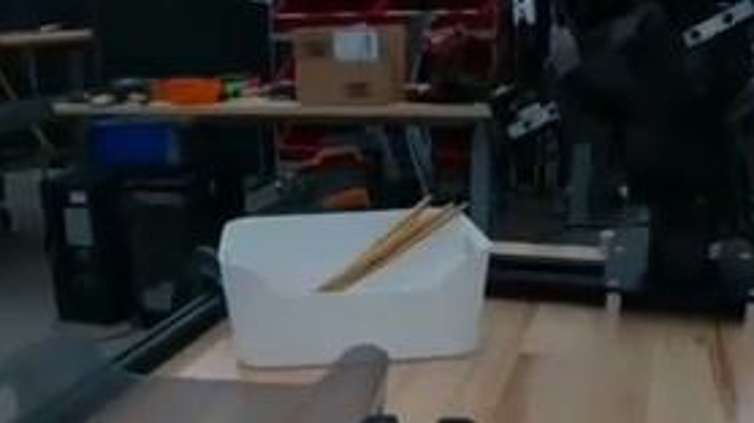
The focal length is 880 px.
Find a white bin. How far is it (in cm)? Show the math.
Pixel: (408, 310)
Endpoints: (227, 294), (485, 281)
Size in pixels = √((485 - 227)² + (294 - 281)²) = 258 px
Real size ≈ 18.2 cm
Depth = focal length · real size / size in pixels = 880 · 18.2 / 258 = 62.1 cm
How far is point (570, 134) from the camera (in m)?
0.557
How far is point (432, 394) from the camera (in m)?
0.583
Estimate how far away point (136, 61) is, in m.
4.500
